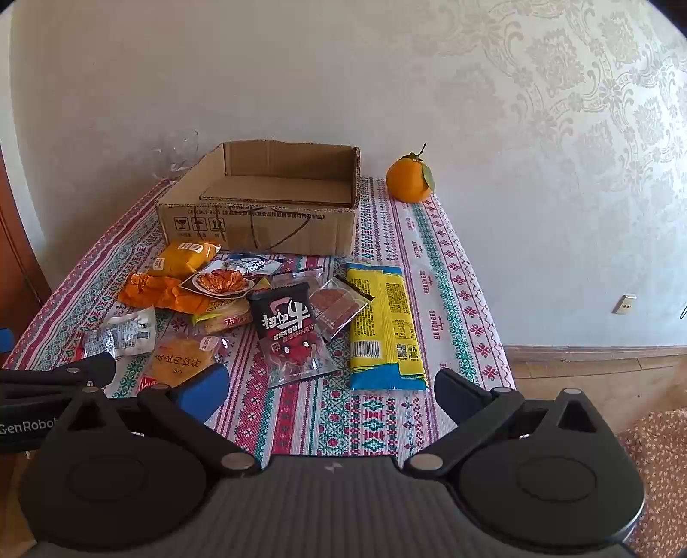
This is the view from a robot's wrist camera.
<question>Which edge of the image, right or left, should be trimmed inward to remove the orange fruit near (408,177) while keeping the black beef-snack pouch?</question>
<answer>right</answer>
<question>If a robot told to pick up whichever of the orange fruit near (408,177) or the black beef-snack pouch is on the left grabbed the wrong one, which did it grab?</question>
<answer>the orange fruit</answer>
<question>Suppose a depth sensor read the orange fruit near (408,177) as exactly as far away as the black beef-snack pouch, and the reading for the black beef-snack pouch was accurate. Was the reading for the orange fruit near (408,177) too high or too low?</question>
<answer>too low</answer>
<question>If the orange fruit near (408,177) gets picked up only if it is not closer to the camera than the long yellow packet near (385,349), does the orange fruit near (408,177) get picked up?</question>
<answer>yes</answer>
